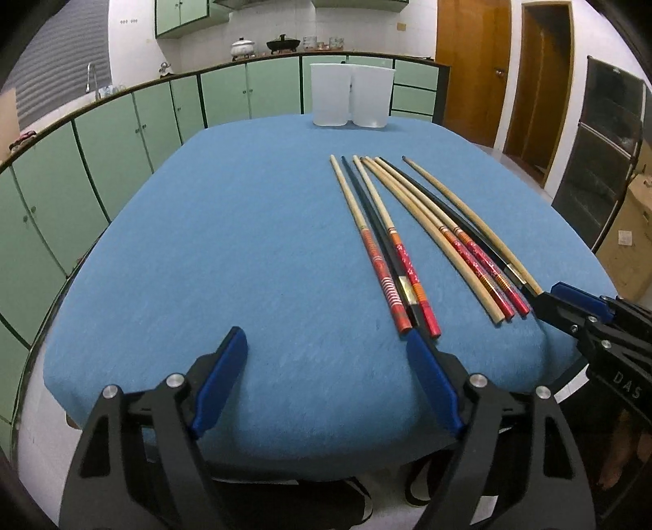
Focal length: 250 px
The depth of the spot at (229, 407) is 93 mm.
For the spot at (302, 282) versus the spot at (371, 360), closer to the camera is the spot at (371, 360).
The spot at (422, 229) has a depth from the camera of 183 mm.
